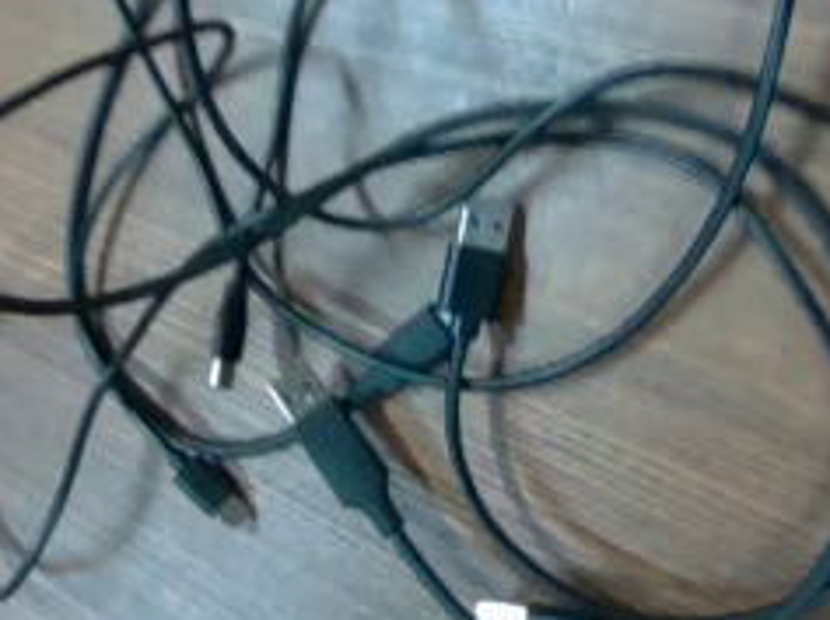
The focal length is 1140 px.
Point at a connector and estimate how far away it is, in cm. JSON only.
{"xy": [471, 292], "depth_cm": 27.3}
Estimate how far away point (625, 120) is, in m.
0.26
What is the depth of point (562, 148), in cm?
27.0
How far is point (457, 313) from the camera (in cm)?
27.5
